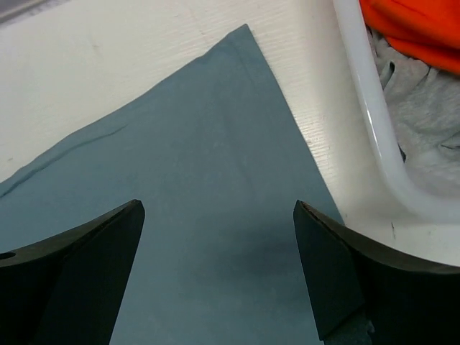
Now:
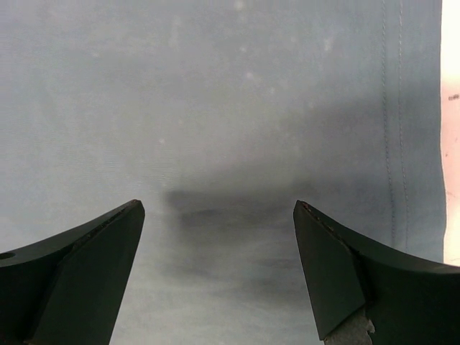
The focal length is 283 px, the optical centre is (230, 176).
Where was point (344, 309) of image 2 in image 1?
on the gripper
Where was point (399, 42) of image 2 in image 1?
hidden
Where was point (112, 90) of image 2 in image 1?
[217, 277]
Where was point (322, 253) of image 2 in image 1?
on the gripper
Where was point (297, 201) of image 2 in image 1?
on the gripper
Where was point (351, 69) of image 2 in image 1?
hidden
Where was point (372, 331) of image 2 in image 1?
on the gripper
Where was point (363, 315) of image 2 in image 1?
on the gripper
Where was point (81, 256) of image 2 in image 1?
on the gripper
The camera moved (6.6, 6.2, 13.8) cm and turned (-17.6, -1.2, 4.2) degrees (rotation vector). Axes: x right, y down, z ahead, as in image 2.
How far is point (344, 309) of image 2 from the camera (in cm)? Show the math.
In image 1: it moves with the camera, so can't triangulate
Estimated depth ≈ 8.7 cm
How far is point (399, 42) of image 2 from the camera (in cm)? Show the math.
In image 1: hidden, so can't triangulate
Estimated depth ≈ 12.6 cm
